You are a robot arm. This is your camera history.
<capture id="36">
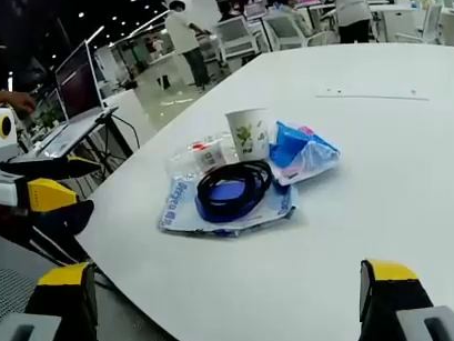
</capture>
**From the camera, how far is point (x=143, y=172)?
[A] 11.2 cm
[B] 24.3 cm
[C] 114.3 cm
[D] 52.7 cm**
D

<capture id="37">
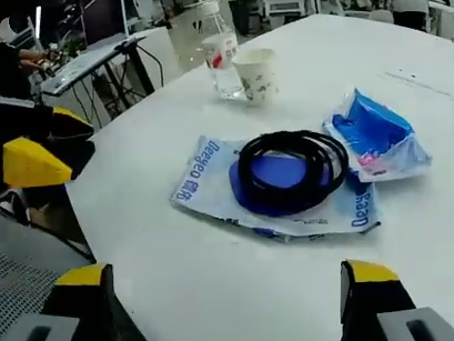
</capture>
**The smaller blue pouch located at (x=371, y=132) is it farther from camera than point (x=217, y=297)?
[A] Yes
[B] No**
A

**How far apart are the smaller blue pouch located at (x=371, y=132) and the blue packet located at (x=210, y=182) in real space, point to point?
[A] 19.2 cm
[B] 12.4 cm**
A

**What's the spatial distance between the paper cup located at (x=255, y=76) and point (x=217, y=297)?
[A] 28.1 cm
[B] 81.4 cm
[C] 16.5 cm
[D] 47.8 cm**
A

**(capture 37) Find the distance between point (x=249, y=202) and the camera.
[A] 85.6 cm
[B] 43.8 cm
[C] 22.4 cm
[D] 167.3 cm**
C

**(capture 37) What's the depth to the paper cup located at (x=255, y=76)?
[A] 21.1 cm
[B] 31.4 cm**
B

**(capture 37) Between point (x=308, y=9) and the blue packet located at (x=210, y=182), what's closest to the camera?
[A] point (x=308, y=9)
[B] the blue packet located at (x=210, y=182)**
B

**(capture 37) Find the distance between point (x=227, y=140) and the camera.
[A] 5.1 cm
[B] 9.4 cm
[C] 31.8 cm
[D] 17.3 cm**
C

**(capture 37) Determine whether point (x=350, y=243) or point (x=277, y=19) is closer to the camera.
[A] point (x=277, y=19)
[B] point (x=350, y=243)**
B

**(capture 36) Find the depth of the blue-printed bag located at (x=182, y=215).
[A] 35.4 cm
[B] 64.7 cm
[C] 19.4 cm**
A

